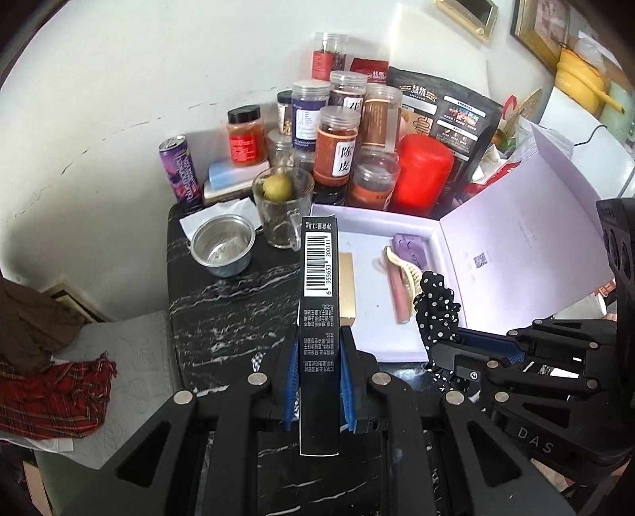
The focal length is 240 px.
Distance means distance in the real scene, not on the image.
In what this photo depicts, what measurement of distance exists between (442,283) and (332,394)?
10.1 cm

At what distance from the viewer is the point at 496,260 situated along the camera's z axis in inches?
10.20

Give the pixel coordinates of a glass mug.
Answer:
(284, 206)

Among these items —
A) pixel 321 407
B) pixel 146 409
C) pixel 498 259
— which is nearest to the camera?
pixel 321 407

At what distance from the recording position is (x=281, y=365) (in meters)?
0.09

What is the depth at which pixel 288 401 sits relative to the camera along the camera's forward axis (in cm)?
7.3

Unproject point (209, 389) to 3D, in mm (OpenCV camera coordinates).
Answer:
(-138, 156, 264)

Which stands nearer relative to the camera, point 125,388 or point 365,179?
point 365,179

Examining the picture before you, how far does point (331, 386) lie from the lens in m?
0.10

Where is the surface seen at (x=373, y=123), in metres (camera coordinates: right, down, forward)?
(0.085, -0.217, 0.313)

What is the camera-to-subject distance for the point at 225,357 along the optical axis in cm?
29.0

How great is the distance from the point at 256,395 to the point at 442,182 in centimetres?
43.1

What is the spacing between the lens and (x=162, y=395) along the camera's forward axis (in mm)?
471

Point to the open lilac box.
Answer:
[397,349]

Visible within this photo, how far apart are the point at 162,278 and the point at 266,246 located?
43.3cm

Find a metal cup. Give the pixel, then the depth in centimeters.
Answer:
(222, 246), 38.4 centimeters

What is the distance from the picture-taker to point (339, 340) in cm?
10.4

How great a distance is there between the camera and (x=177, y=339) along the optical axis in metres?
0.30

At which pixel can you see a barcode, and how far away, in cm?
[318, 278], 11.0 cm

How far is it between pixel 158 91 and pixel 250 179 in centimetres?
25.9

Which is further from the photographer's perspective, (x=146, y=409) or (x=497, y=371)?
(x=146, y=409)
